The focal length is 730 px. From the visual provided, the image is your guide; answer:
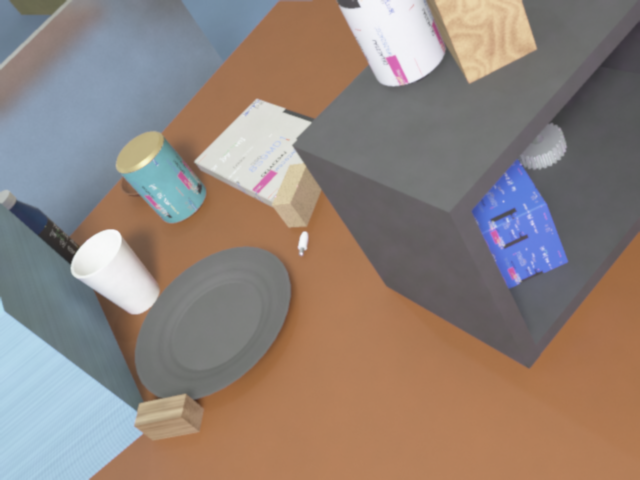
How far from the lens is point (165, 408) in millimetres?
736

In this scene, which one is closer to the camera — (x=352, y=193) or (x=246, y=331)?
(x=352, y=193)

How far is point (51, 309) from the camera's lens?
2.484ft

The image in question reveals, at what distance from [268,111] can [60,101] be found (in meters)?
0.548

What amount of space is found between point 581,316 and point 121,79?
1111mm

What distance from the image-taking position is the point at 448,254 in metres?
0.544

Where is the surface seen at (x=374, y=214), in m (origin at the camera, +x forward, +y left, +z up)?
(0.597, -0.045, 0.021)

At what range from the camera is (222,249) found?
2.997 ft

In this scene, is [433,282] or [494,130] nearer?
[494,130]

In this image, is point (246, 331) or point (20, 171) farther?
point (20, 171)

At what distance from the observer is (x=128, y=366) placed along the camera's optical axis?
0.854 meters

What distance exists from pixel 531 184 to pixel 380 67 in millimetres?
163

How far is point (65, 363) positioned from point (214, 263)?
0.240m

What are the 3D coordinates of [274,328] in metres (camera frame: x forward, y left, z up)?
(0.763, 0.048, -0.093)

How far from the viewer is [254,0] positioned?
2.866 metres

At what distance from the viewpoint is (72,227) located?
4.767 feet

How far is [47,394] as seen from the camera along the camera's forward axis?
69.5 cm
